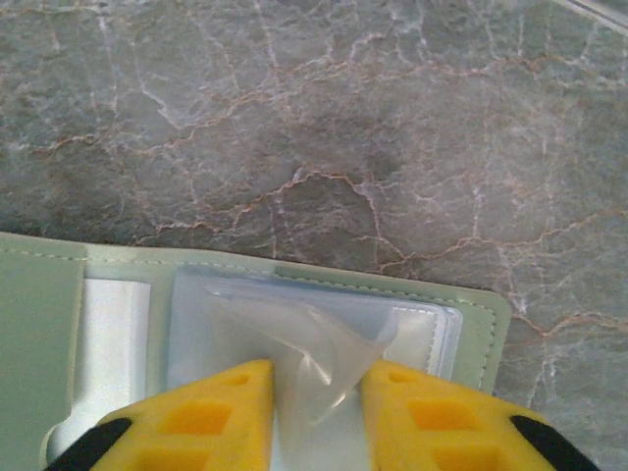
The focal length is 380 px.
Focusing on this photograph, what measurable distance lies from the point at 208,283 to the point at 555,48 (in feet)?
0.318

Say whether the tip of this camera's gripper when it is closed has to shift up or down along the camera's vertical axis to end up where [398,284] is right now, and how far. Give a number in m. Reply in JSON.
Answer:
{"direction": "up", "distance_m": 0.022}

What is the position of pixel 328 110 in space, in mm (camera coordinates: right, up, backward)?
(2, 28, -89)

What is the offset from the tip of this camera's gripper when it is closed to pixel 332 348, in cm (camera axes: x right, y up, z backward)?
(0.3, 0.5, -0.5)

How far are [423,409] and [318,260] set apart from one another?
0.041m

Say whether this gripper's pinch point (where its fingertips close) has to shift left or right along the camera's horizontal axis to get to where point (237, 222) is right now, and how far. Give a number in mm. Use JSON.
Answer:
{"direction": "left", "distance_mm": 20}

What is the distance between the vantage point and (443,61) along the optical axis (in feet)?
0.280

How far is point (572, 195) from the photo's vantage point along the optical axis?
0.293 ft

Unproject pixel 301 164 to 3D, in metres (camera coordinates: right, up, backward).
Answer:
(-0.004, 0.016, -0.091)

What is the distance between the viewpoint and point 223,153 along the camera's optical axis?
92mm

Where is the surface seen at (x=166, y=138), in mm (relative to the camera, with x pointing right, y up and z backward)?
(-36, 22, -92)

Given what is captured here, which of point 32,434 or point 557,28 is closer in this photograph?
point 557,28

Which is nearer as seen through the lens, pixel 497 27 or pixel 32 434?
pixel 497 27

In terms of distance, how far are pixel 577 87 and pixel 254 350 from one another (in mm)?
99

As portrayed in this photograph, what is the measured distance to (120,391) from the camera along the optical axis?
0.336ft

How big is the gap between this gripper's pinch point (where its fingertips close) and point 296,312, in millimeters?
16

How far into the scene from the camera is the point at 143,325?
99 millimetres

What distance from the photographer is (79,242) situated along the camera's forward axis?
0.096 metres

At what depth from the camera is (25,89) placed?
0.091 meters

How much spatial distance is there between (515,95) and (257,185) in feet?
0.206

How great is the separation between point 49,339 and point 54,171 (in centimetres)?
4.4

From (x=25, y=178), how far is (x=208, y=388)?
71mm

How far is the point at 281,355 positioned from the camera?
3.94 inches

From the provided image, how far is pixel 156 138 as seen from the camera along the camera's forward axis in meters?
0.092
